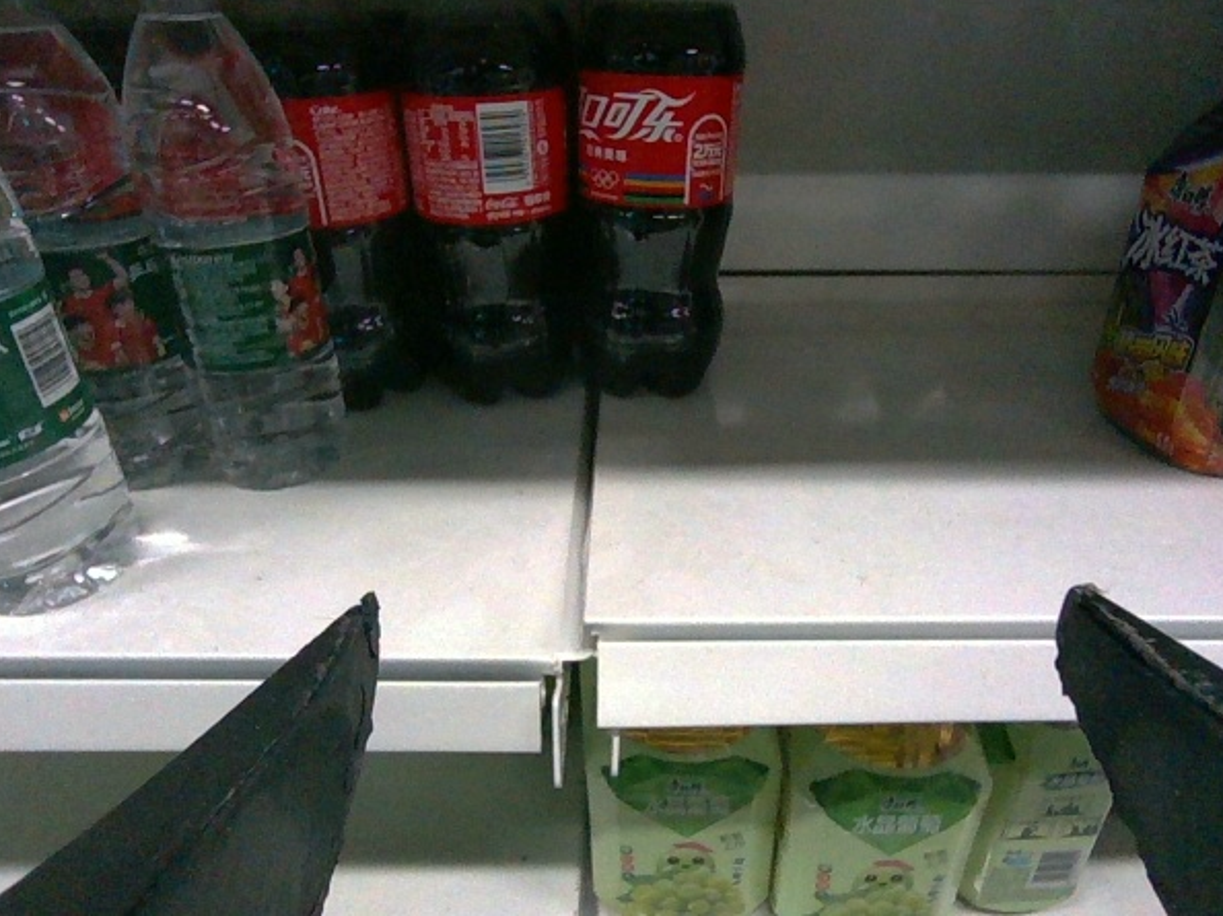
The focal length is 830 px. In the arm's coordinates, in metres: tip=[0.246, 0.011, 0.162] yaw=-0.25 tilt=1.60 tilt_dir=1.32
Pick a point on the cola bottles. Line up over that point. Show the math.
Cola bottles: at (659, 198)
Going straight down, the gripper lands: below the image
Gap right in the image ≈ 0.000 m
Gap up in the image ≈ 0.315 m
Image right, in the arm's axes = (cos(yaw), sin(yaw)) = (cos(-0.25), sin(-0.25)) = (0.969, -0.247)
Image up, in the arm's axes = (-sin(yaw), cos(yaw)) = (0.247, 0.969)
Move = gap right × image right + gap up × image up = 0.000 × (0.969, -0.247) + 0.315 × (0.247, 0.969) = (0.078, 0.305) m
Goal = tip + move = (0.246, 0.011) + (0.078, 0.305) = (0.324, 0.316) m
Length of the move = √(0.078² + 0.305²) = 0.315 m
Lined up already (within 0.02 m)? 0.315 ≥ 0.02, so no
